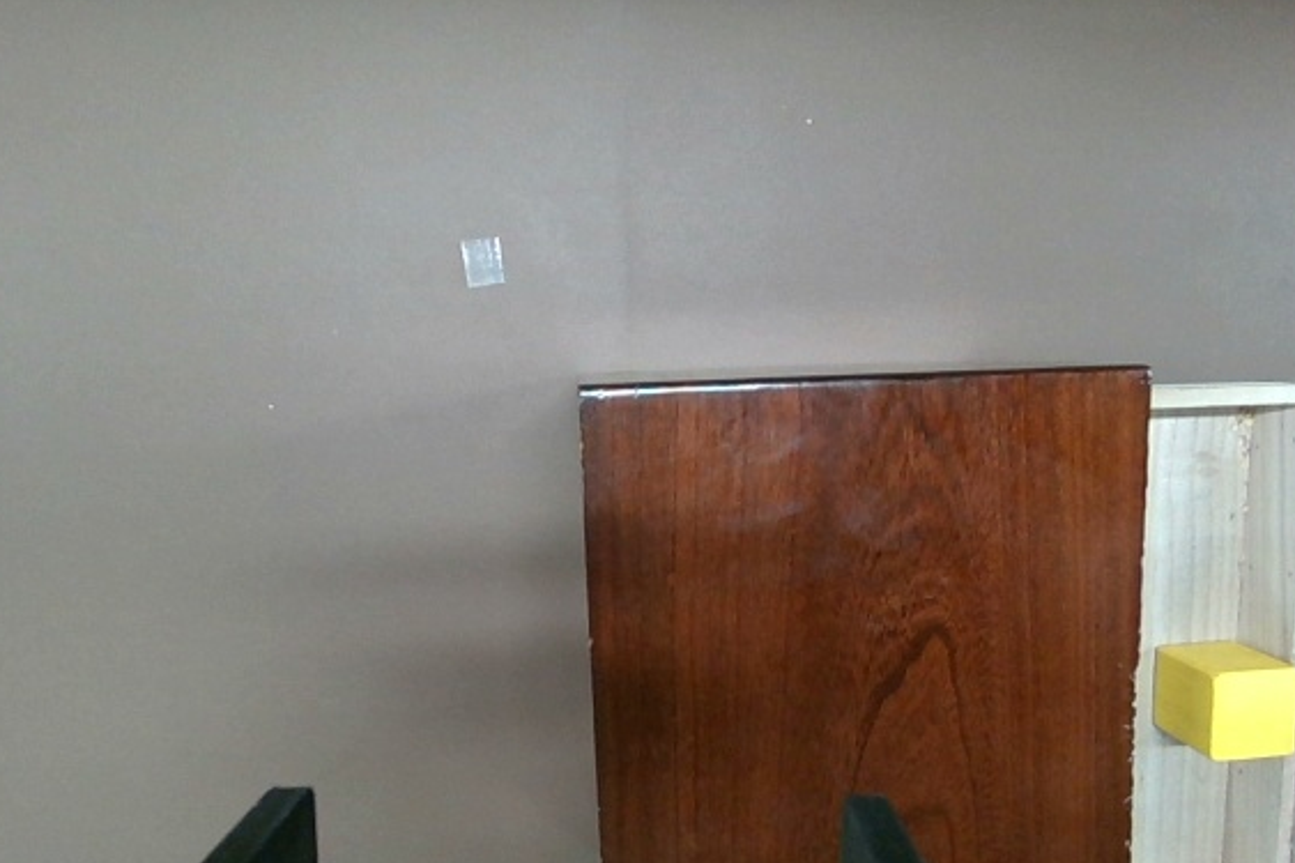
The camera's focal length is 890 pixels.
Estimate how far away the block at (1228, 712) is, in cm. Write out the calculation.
Real size ~ 6.9 cm
Edges: (1228, 640), (1228, 762)
Size in the image = 762 - 640 = 122 px
Depth = focal length * real size / size in the image = 890 * 6.9 / 122 = 50.3 cm
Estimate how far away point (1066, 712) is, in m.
0.41
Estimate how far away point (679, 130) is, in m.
0.57
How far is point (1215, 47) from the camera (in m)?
0.58
